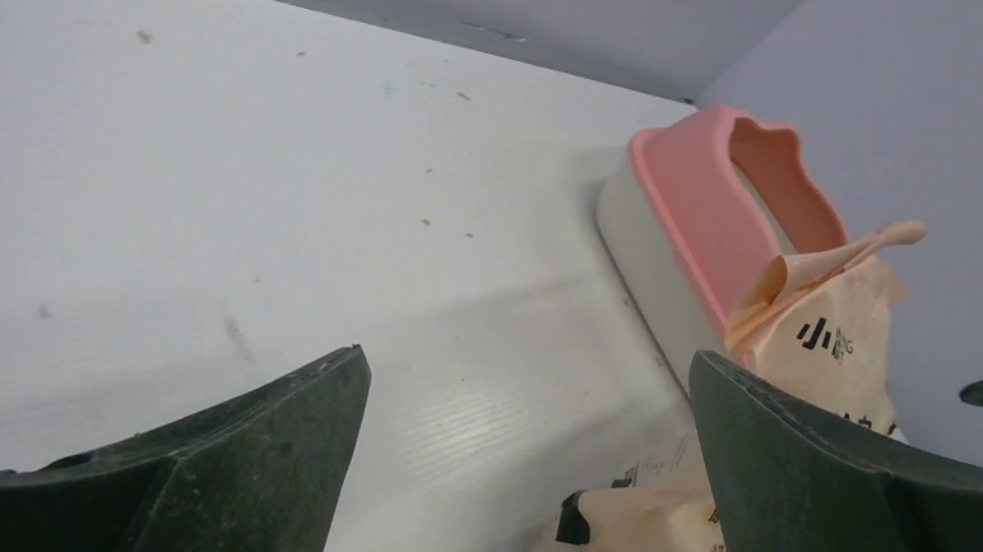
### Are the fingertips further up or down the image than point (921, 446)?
The fingertips are further up in the image.

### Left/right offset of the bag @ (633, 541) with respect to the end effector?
The arm's lateral step to align the jaws with the bag @ (633, 541) is 0.041 m to the right.

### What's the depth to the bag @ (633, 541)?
The estimated depth of the bag @ (633, 541) from the camera is 0.236 m.

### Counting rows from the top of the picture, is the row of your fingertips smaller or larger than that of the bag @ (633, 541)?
The row number is smaller for the fingertips.

